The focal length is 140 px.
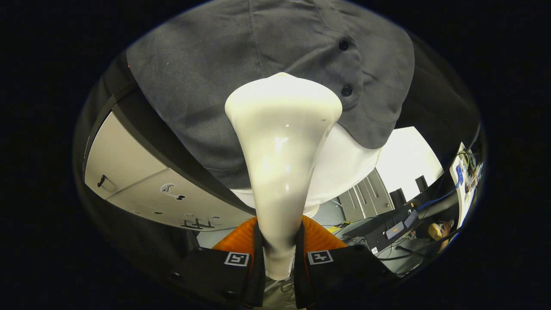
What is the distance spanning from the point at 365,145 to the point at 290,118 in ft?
0.647

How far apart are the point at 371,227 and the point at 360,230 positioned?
9.8 centimetres

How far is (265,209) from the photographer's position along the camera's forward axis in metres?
0.102

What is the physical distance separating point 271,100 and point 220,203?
0.390m

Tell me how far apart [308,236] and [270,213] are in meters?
0.038

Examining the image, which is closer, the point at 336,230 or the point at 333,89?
the point at 333,89

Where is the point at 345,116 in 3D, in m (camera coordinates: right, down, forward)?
(0.099, -0.069, 0.184)

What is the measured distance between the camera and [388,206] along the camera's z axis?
0.382 metres

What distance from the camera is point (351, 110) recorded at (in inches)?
6.94

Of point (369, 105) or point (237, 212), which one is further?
point (237, 212)

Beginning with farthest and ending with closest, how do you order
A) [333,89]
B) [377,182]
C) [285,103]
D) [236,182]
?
[377,182], [236,182], [333,89], [285,103]

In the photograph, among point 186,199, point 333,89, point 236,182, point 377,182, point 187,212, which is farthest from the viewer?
point 377,182

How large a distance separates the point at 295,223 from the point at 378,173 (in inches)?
20.96

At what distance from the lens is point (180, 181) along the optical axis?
8.60 inches

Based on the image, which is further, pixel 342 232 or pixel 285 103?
pixel 342 232

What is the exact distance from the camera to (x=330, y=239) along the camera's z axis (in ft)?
0.264

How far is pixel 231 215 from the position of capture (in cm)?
52.1

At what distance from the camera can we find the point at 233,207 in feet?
1.423

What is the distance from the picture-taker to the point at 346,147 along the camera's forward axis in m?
0.224

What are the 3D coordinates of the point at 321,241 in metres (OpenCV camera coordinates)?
(0.031, 0.071, 0.080)

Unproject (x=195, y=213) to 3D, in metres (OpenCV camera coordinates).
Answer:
(-0.308, 0.238, 0.395)

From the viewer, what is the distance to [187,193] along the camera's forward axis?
26.7cm

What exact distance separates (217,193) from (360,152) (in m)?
0.351
